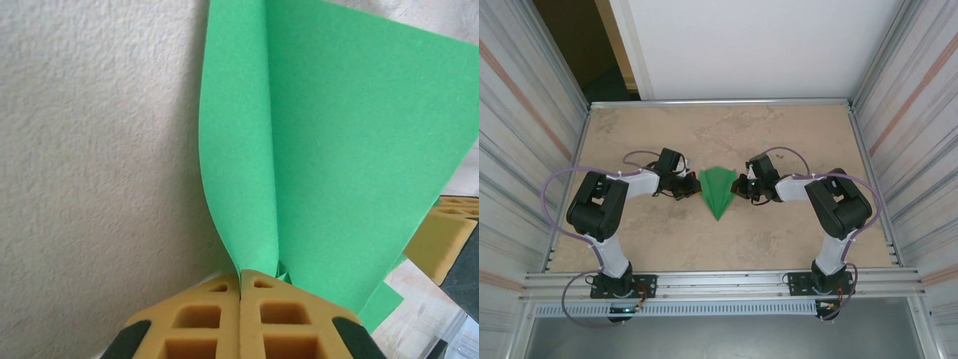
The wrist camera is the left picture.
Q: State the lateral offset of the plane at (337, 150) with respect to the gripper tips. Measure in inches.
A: For the fingers to line up with the plane at (337, 150), the hand should shift 1.3 inches right.
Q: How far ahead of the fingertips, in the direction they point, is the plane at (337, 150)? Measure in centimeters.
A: The forward distance from the fingertips along the approach axis to the plane at (337, 150) is 2.2 centimeters.
